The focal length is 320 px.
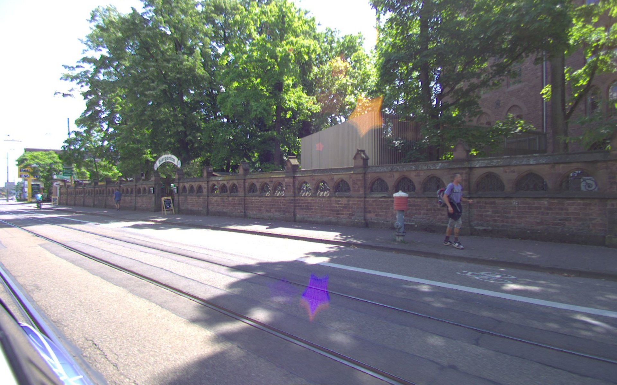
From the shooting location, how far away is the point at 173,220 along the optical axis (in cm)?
1755

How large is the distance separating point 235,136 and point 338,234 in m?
13.1

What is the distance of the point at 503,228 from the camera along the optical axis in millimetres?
8866

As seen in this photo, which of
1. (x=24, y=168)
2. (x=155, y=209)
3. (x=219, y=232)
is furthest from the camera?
(x=24, y=168)

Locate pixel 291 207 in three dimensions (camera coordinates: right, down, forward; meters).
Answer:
(-0.51, 0.68, 14.01)

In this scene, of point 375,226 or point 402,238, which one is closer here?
point 402,238

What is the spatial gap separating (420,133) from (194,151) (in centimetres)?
1968

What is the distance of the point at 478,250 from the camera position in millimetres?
7707

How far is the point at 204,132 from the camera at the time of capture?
2487 centimetres

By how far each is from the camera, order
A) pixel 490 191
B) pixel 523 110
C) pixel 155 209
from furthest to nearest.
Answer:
pixel 523 110
pixel 155 209
pixel 490 191

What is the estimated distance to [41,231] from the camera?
13.2 meters

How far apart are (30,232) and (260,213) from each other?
929 centimetres

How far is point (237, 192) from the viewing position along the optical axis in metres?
17.0

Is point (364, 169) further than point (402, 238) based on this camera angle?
Yes

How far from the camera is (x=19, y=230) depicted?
43.8 feet

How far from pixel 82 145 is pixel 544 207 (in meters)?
43.1

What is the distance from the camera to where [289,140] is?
22678mm

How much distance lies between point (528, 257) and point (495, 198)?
2527mm

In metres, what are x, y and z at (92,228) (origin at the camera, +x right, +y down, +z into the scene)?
(-9.24, 1.59, 14.04)

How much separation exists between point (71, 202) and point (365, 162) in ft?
131

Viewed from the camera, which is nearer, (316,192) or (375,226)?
(375,226)

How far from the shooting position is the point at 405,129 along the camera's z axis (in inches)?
548

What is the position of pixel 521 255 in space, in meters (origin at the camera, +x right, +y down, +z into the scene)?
(4.76, 1.36, 7.02)
